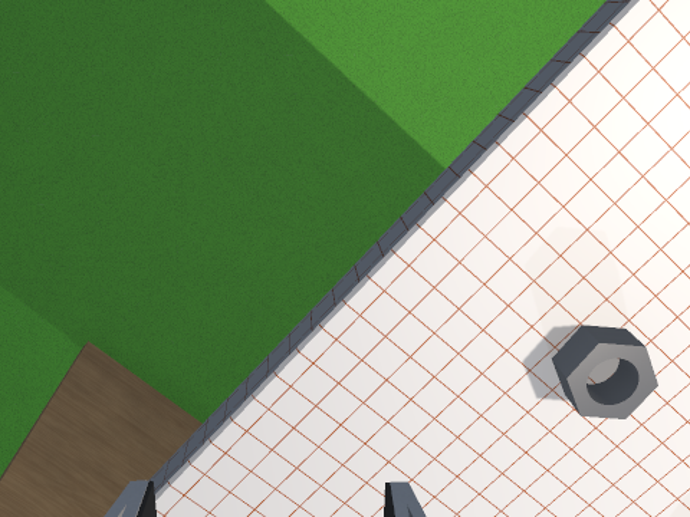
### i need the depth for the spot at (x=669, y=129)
~319 mm

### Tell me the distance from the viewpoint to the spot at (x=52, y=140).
~1152 mm

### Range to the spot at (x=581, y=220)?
~329 mm

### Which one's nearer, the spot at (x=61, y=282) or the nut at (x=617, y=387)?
The nut at (x=617, y=387)

